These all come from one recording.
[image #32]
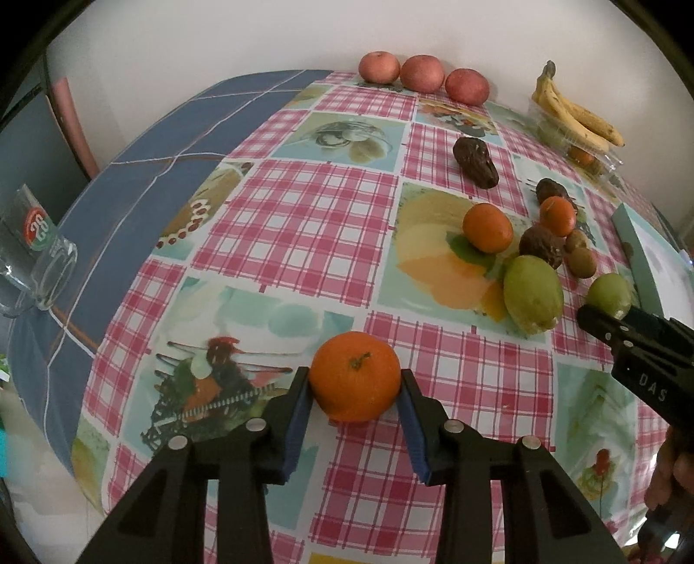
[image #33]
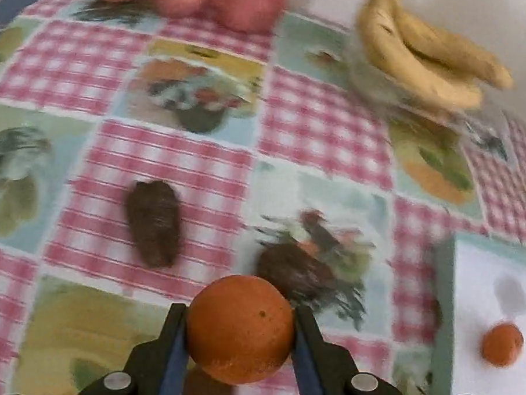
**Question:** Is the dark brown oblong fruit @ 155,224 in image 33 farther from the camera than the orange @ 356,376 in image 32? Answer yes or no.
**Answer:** yes

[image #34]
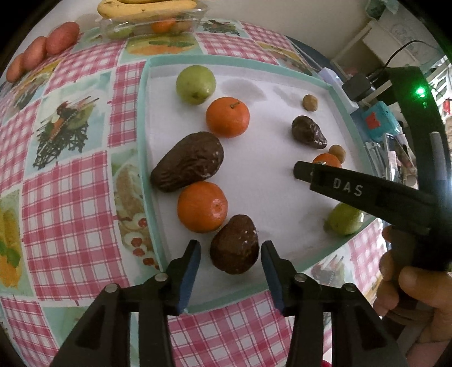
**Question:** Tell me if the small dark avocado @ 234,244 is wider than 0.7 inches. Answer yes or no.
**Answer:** yes

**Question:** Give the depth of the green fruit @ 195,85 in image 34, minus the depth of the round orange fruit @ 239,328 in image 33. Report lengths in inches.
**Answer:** 1.0 inches

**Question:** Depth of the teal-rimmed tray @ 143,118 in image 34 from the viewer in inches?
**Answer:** 4.4 inches

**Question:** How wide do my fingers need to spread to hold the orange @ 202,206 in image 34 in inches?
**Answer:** 1.3 inches

